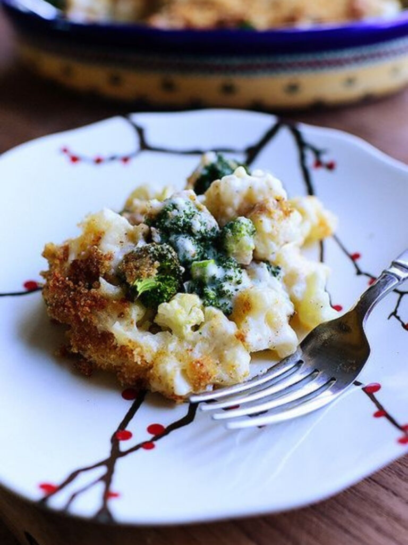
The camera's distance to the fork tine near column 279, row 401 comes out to 16 inches.
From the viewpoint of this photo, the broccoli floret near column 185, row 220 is 17 inches away.
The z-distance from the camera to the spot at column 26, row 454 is 15 inches.
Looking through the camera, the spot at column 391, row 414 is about 15 inches away.
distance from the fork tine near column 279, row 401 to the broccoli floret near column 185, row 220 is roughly 3 inches
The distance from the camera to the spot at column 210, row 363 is 16 inches.
